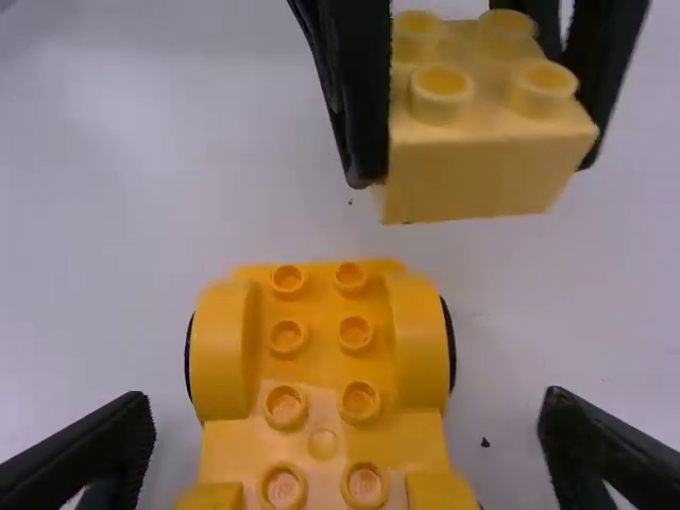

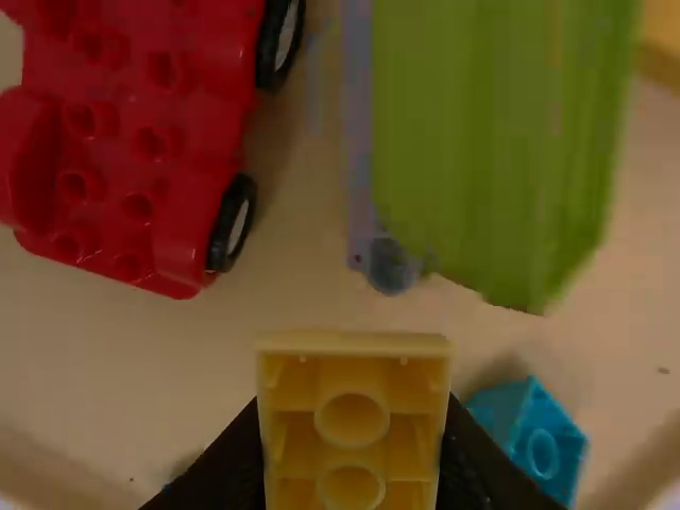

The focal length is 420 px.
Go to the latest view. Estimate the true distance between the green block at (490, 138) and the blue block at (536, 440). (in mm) 103
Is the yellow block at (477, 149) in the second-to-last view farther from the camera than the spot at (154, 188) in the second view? nope
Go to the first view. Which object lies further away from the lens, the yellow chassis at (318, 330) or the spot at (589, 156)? yellow chassis at (318, 330)
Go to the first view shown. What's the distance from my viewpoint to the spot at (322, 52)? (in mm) 75
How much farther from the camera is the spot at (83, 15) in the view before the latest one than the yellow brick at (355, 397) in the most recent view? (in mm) 184
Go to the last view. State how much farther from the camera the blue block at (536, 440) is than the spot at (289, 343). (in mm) 55
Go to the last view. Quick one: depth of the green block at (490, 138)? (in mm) 61
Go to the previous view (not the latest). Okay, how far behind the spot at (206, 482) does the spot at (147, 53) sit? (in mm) 146
